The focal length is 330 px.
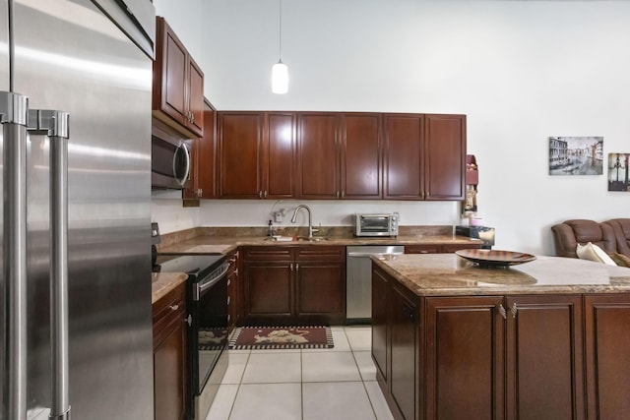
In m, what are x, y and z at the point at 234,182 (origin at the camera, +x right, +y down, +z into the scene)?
(-0.91, -0.31, 3.75)

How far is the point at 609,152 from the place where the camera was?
4.27 meters

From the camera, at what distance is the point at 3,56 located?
1.53 feet

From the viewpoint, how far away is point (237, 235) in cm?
411

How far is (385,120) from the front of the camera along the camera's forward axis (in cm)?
379

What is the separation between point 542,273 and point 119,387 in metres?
1.94

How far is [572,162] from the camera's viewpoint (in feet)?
13.9

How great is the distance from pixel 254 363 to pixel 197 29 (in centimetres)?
371

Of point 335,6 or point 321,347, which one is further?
point 335,6

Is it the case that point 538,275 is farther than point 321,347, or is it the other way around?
point 321,347

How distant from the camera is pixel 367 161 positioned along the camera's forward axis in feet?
12.4

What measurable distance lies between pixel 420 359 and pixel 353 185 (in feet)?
8.12

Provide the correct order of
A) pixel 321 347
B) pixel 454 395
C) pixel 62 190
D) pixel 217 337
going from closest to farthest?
pixel 62 190, pixel 454 395, pixel 217 337, pixel 321 347

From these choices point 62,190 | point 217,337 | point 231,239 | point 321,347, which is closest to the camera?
point 62,190

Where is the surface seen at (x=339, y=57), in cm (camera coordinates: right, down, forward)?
(30, -192, 414)

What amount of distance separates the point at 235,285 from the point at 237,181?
118cm

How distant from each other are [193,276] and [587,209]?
16.0ft

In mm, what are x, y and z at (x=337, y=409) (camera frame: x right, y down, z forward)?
(141, 1276, 2102)

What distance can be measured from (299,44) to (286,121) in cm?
113

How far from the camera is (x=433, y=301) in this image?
4.91ft

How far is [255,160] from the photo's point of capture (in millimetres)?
3742

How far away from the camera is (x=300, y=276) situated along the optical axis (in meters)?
3.47

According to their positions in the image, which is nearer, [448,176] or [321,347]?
[321,347]
